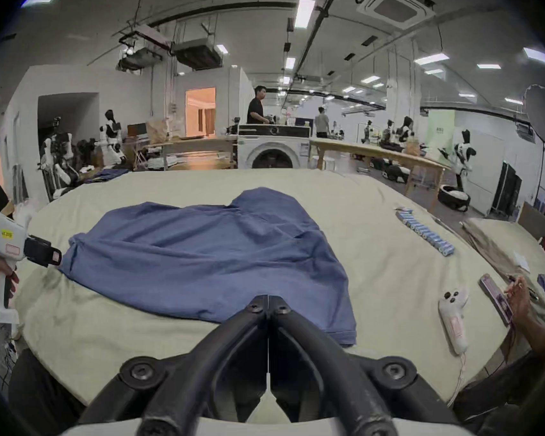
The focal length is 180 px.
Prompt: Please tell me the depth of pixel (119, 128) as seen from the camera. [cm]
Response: 254.6 cm.

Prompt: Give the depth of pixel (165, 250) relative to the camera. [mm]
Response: 311 mm.

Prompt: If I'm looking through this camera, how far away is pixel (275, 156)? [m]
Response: 1.455 m.

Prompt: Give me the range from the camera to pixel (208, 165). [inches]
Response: 74.8 in.

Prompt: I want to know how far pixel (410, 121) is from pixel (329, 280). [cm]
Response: 462.6 cm.

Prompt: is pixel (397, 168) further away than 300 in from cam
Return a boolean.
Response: False

